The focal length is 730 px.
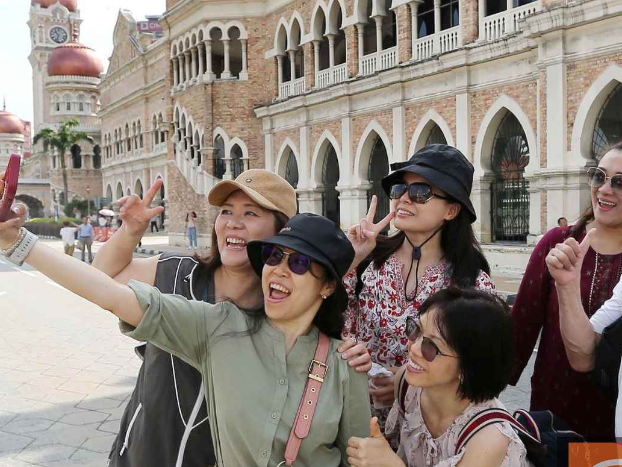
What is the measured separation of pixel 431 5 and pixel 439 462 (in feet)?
67.5

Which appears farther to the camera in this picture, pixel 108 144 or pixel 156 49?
pixel 108 144

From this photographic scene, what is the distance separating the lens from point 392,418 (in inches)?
90.9

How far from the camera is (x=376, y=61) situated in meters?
21.8

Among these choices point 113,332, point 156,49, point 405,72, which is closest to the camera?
point 113,332

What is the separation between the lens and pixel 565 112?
1482cm

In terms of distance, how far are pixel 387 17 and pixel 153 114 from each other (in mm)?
21612

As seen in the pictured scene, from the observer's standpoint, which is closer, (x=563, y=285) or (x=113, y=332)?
(x=563, y=285)

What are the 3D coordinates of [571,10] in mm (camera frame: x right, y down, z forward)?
(5313, -4586, 14282)

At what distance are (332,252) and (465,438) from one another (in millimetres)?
629

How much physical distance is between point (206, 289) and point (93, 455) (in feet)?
11.4

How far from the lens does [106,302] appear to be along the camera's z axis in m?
1.93

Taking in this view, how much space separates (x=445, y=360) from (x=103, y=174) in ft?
171

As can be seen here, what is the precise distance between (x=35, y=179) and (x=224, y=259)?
7494 cm

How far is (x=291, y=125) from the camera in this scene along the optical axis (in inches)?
1031

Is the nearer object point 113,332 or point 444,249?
point 444,249

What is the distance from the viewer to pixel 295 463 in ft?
6.38

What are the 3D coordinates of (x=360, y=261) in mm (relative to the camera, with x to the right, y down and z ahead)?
(193, 105, 2753)

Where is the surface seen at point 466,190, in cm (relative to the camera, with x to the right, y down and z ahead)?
(57, -16, 261)

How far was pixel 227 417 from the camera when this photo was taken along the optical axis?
1944 millimetres

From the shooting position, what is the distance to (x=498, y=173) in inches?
711

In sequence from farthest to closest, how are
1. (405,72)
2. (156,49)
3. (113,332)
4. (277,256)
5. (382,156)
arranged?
(156,49)
(382,156)
(405,72)
(113,332)
(277,256)

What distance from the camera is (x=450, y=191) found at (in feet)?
8.06
